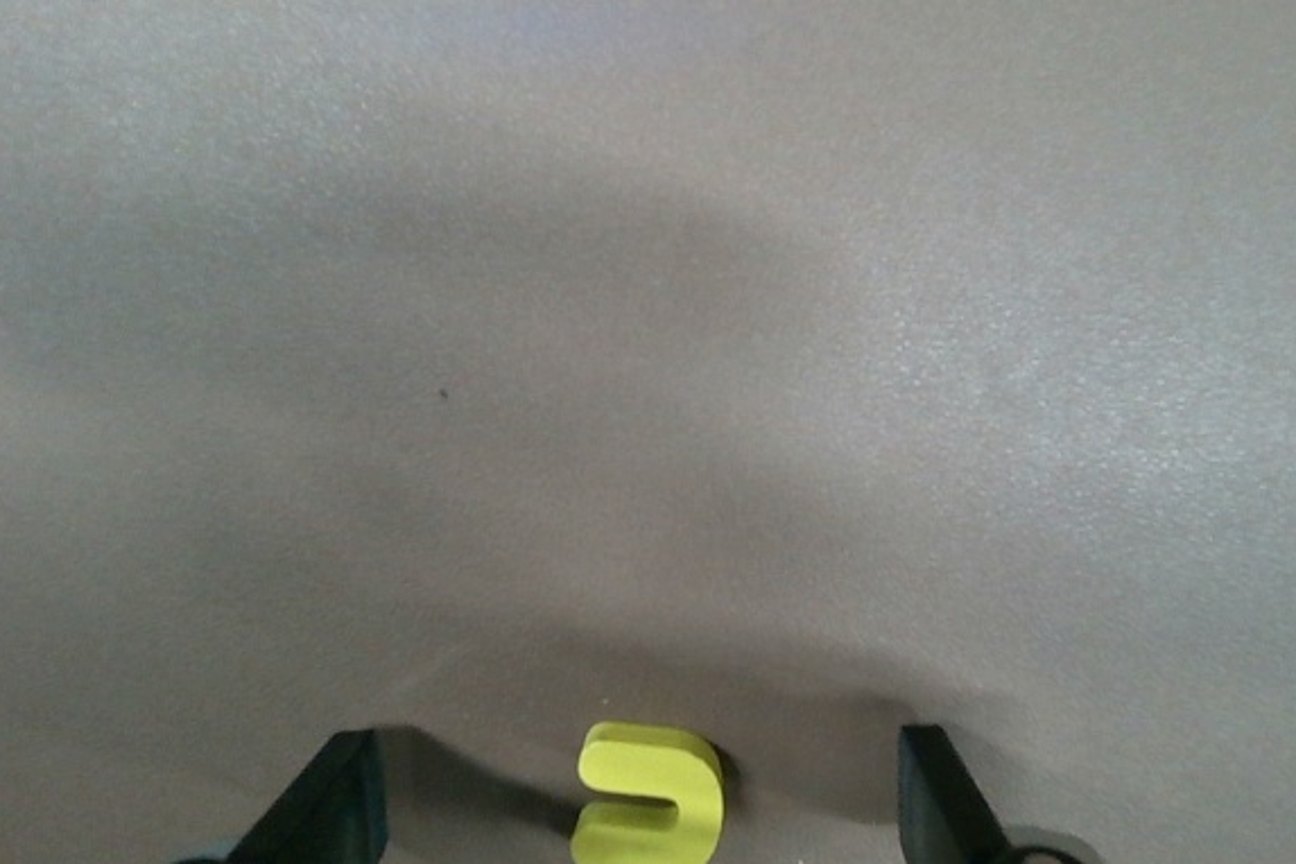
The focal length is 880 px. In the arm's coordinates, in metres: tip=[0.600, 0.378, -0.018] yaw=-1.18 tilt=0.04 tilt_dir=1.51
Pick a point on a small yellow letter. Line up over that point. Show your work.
Small yellow letter: at (666, 844)
Spot straight below the gripper: (641, 738)
Error right in the picture ≈ 0.005 m
Error up in the picture ≈ -0.008 m
Picture right, in the arm's axes = (cos(yaw), sin(yaw)) = (cos(-1.18), sin(-1.18)) = (0.381, -0.925)
Picture up, in the arm's axes = (-sin(yaw), cos(yaw)) = (0.925, 0.381)
Move = error right × picture right + error up × picture up = 0.005 × (0.381, -0.925) + (-0.008) × (0.925, 0.381) = (-0.005, -0.008) m
New position = tip + move = (0.600, 0.378) + (-0.005, -0.008) = (0.595, 0.370) m
Length of the move = √((-0.005)² + (-0.008)²) = 0.009 m
Lined up to begin with (within 0.02 m)? 0.009 < 0.02, so yes
